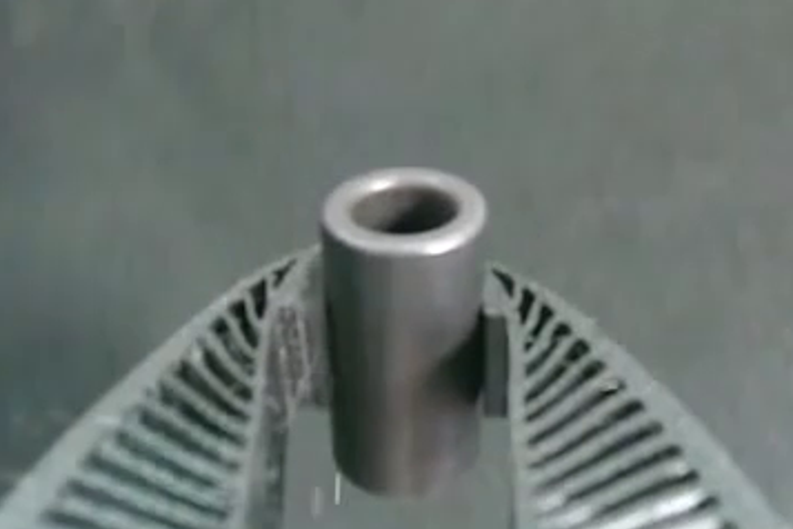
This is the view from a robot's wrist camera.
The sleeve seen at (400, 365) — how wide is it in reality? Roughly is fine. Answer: The width across the sleeve seen at (400, 365) works out to 2 centimetres.
